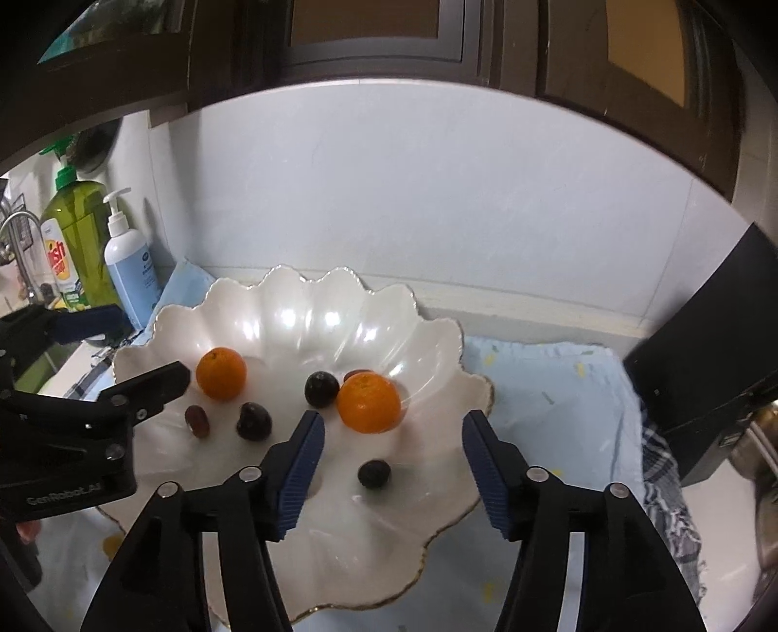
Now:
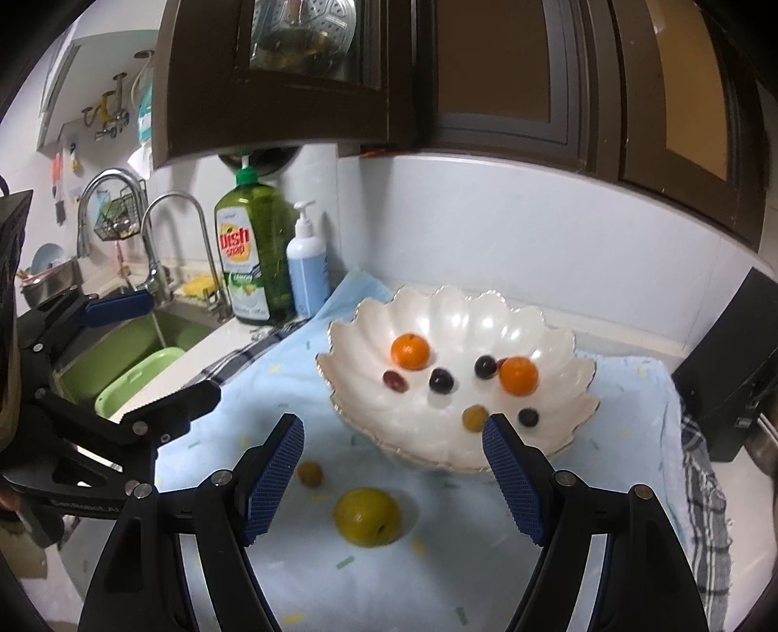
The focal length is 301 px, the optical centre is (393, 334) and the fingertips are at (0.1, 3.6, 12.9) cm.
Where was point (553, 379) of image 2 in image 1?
[424, 405]
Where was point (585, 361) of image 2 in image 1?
[479, 370]
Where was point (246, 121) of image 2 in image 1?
out of view
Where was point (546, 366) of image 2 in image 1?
[416, 383]
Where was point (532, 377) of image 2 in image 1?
[389, 404]
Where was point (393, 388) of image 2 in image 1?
[195, 433]
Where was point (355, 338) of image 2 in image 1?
[152, 365]
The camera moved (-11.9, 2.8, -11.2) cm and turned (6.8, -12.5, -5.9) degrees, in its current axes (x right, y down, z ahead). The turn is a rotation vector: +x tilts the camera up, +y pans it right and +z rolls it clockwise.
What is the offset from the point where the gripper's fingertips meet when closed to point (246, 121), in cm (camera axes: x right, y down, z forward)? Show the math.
Match in image 1: out of view, so can't triangulate
Estimated depth ≈ 17.6 cm
Right of the camera ≈ -12.0 cm
Down from the camera ≈ -17.3 cm
Offset = (right, down, depth) − fingertips = (-12.0, -17.3, 17.6) − (0.1, 3.6, 12.9) = (-12.1, -20.9, 4.7) cm
Would the fingertips close on that exact spot? no
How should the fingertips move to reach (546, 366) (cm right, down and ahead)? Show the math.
Match in image 1: (416, 383)
Lens distortion: too large to triangulate
Estimated depth ≈ 31.8 cm
Right of the camera ≈ 17.8 cm
Down from the camera ≈ 3.7 cm
Offset = (right, down, depth) − fingertips = (17.8, 3.7, 31.8) − (0.1, 3.6, 12.9) = (17.7, 0.1, 18.9) cm
Would the fingertips close on that exact spot? no
